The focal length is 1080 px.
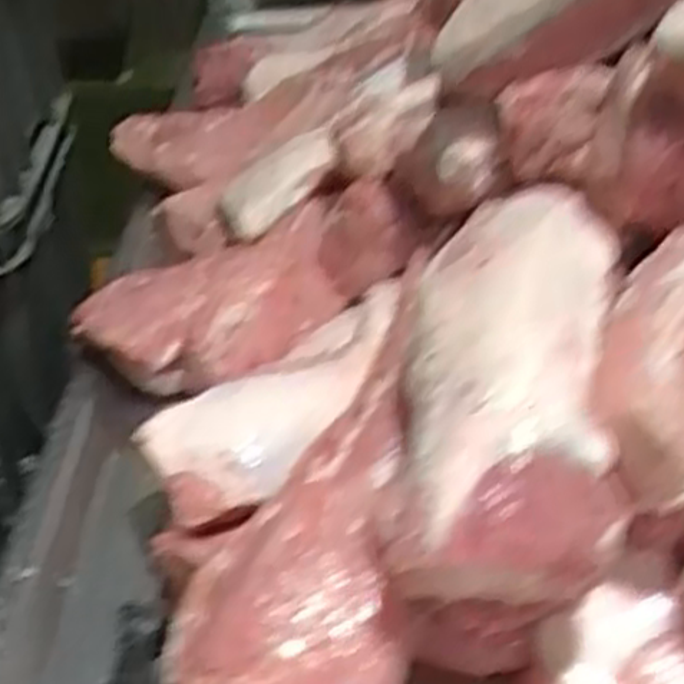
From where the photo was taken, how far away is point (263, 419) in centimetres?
77.8

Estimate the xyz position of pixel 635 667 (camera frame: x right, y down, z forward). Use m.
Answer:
(0.174, 0.193, 0.662)

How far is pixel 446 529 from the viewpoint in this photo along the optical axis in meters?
0.597

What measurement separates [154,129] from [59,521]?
0.571 meters

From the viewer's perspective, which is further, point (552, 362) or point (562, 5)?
point (562, 5)

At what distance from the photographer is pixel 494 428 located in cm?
62.0

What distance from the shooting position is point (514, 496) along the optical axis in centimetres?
61.0

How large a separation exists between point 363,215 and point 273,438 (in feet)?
0.825

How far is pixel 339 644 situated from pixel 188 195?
0.679 meters

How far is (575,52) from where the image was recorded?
793mm

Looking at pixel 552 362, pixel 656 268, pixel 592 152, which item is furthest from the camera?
pixel 592 152

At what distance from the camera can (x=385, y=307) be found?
89.3cm

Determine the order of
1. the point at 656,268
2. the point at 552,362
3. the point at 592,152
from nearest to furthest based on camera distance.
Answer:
the point at 552,362, the point at 656,268, the point at 592,152

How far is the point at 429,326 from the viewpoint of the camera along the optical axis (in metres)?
0.717

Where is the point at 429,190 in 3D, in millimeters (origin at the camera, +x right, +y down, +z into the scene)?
(69, -120, 859)

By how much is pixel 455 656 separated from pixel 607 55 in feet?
1.394

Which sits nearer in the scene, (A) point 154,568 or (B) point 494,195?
(A) point 154,568

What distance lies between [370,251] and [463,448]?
0.358 m

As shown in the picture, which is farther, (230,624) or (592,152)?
(592,152)

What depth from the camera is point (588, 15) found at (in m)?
0.782

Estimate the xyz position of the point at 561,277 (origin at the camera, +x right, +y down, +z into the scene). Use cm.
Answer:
(14.1, -4.2, 70.7)

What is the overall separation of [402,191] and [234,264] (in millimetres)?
168

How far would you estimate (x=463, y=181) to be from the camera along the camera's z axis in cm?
84.6
